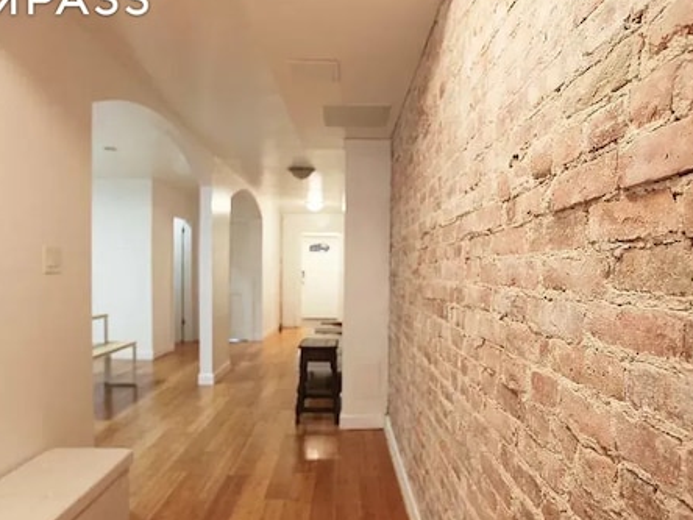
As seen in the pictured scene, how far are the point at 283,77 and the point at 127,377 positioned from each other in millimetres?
4739

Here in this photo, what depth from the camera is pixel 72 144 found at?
266 centimetres

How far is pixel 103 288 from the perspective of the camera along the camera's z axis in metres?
7.45

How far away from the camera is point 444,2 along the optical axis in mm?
2082

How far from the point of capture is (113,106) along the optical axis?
11.9 ft

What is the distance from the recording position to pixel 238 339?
31.5 ft

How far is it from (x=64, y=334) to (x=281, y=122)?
8.19ft

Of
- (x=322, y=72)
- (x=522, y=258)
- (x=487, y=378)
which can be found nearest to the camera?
(x=522, y=258)

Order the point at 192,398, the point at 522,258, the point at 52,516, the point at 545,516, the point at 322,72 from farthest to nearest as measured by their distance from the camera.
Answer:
the point at 192,398, the point at 322,72, the point at 52,516, the point at 522,258, the point at 545,516

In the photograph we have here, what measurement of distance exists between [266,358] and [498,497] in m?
6.74

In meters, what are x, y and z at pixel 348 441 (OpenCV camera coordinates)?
(0.02, 1.41, 4.06)

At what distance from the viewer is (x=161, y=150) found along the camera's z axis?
568cm

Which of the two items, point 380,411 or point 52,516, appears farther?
point 380,411

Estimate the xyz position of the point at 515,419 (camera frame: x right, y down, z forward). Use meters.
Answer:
(0.37, 0.35, 1.13)

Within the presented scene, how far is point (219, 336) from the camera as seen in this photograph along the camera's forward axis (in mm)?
6293

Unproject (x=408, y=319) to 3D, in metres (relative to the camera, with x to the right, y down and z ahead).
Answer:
(0.36, 0.35, 3.08)

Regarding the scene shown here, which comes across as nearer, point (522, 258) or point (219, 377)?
point (522, 258)

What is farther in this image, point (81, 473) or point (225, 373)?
point (225, 373)

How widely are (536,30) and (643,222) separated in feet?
1.84

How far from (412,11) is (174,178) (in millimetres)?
5992

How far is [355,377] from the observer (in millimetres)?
4357

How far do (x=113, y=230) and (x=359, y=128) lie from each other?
15.6 ft

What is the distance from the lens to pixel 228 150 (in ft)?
18.4
